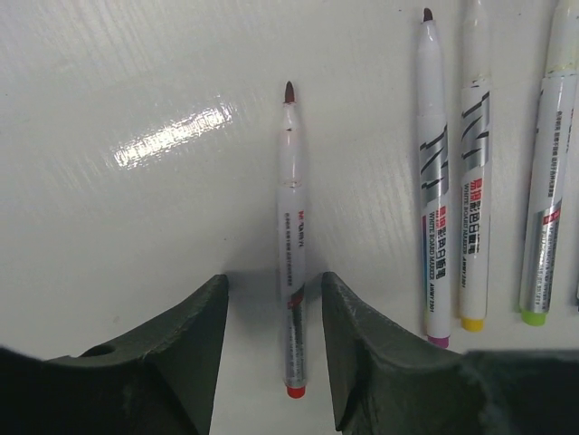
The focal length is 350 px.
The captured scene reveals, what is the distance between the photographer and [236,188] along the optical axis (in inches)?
5.32

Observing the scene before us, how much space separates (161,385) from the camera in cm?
6.8

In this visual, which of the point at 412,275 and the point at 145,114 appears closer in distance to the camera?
the point at 145,114

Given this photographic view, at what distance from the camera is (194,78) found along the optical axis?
4.79 inches

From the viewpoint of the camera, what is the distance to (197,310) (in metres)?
0.10

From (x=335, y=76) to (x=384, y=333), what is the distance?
86mm

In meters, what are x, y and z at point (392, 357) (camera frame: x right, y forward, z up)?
(0.019, 0.068, -0.026)

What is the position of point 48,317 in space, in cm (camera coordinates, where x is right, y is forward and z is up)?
(-10.9, 15.5, -4.3)

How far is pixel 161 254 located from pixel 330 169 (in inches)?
3.02

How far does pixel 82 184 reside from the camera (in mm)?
134

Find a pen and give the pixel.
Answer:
(291, 254)

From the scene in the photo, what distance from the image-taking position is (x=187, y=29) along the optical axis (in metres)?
0.12

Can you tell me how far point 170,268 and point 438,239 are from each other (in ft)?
0.36

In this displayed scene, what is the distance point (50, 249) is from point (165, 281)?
48 millimetres

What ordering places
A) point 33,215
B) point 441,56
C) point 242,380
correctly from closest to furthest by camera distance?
point 441,56
point 33,215
point 242,380

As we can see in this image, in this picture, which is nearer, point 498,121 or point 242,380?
point 498,121

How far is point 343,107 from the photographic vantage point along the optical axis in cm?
12.5

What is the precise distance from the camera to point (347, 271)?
14.7cm
